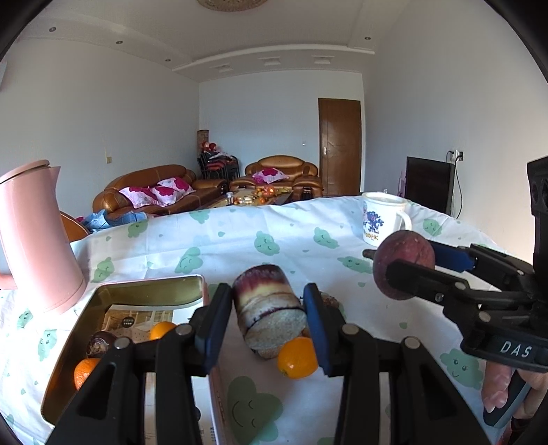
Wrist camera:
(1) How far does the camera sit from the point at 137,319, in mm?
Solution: 203
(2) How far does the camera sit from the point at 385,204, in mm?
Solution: 357
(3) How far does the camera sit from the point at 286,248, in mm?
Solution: 395
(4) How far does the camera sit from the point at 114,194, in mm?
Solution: 1953
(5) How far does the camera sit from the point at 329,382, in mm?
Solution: 141
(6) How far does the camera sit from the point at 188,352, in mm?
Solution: 64
